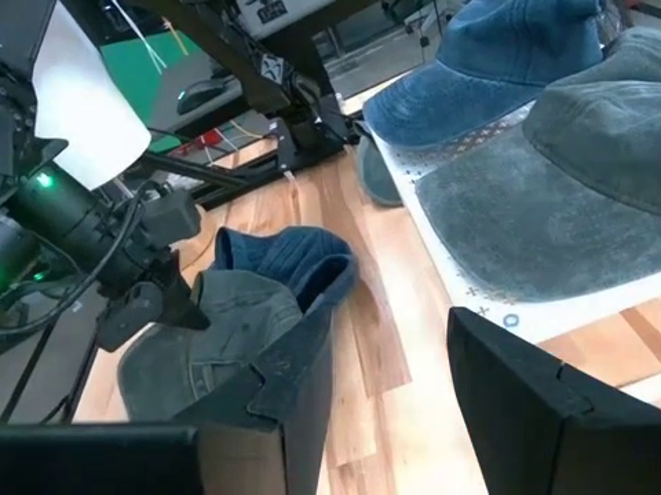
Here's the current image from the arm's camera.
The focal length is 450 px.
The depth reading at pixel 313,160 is 0.740 meters.
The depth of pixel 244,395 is 0.065 meters.
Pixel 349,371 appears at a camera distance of 0.424 meters.
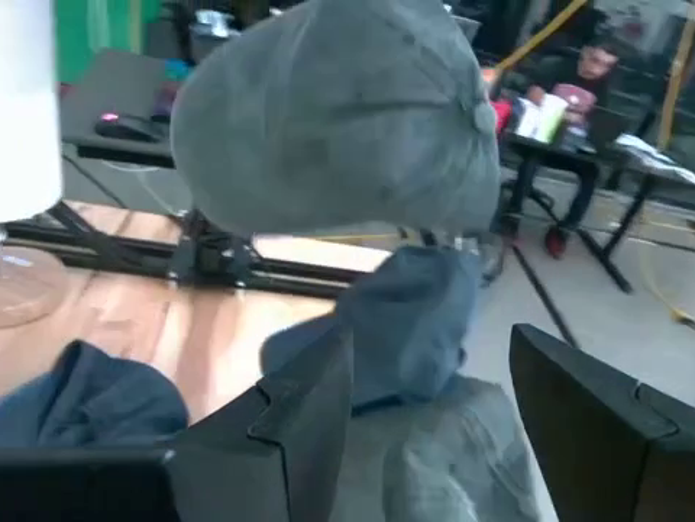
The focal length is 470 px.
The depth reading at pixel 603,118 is 2.548 meters.
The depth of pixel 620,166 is 2.563 meters.
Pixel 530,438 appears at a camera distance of 0.090 meters.
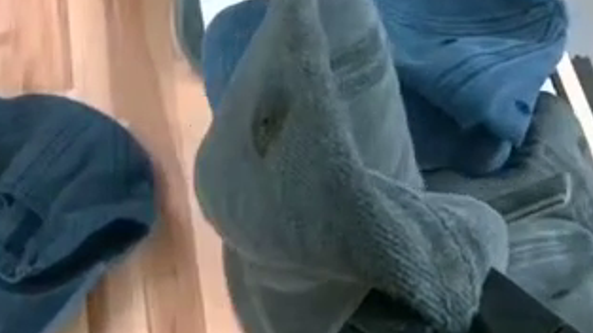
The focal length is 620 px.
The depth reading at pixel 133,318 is 0.498 meters.
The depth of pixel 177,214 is 0.529 meters.
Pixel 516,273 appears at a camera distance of 0.295 meters.
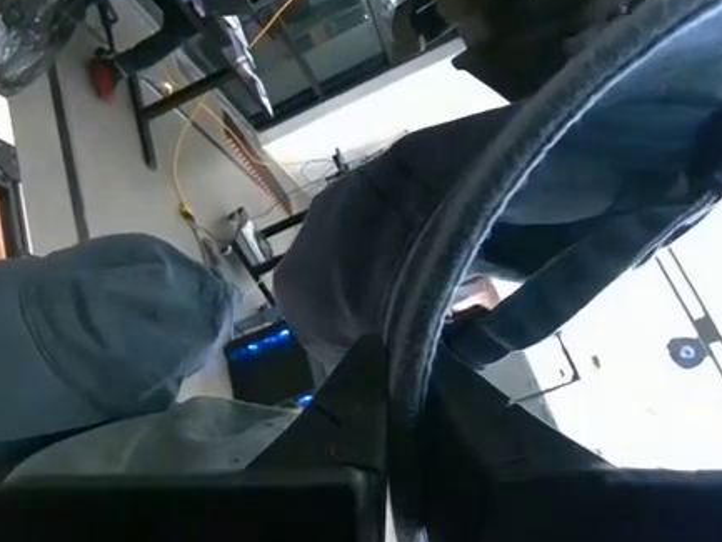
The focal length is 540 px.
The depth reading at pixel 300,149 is 5.388 meters.
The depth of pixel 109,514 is 0.035 meters.
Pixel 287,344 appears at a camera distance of 3.103 meters.
